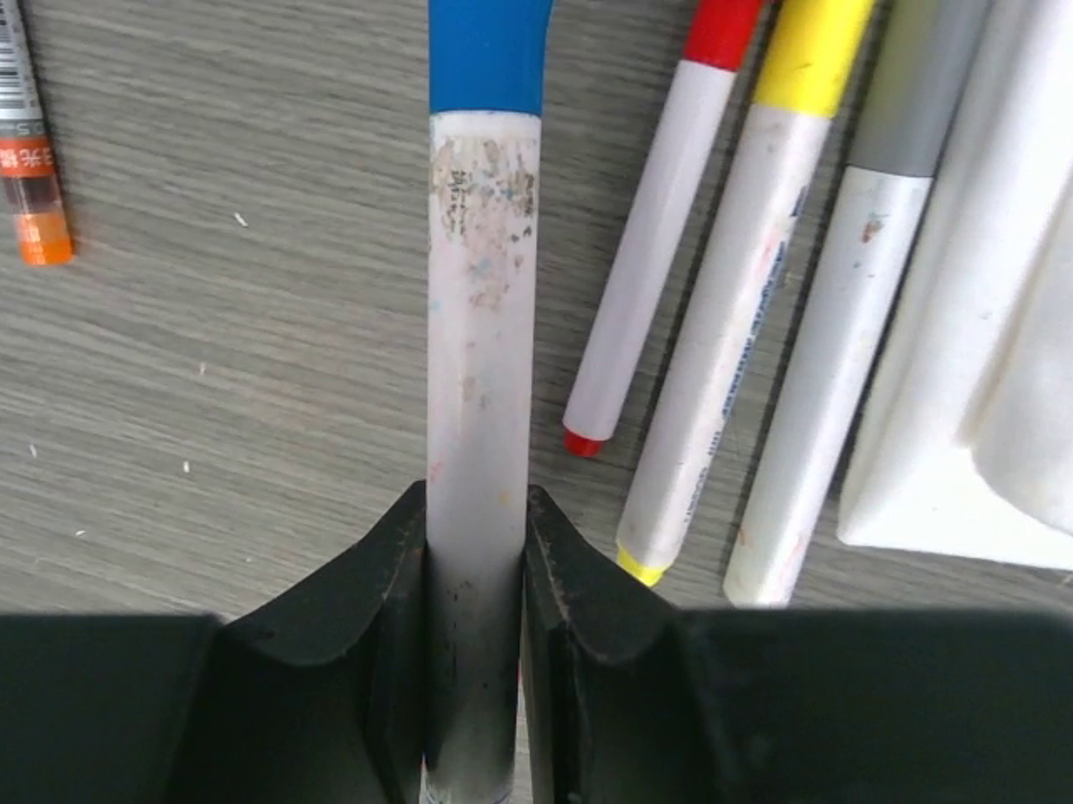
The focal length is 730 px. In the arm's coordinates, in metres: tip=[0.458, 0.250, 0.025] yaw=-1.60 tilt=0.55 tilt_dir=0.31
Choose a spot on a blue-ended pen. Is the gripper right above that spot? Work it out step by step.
Blue-ended pen: pixel (483, 32)
Spot straight below the gripper: (482, 479)
Gap right in the picture ≈ 0.010 m
Gap up in the picture ≈ 0.081 m
Picture right, in the arm's axes = (cos(yaw), sin(yaw)) = (cos(-1.60), sin(-1.60)) = (-0.029, -1.000)
Picture up, in the arm's axes = (-sin(yaw), cos(yaw)) = (1.000, -0.029)
Move = gap right * picture right + gap up * picture up = 0.010 * (-0.029, -1.000) + 0.081 * (1.000, -0.029) = (0.081, -0.012) m
New position = tip + move = (0.458, 0.250) + (0.081, -0.012) = (0.539, 0.238) m
Length of the move = sqrt(0.081^2 + (-0.012)^2) = 0.082 m
Lined up (within 0.02 m)? 0.082 >= 0.02, so no
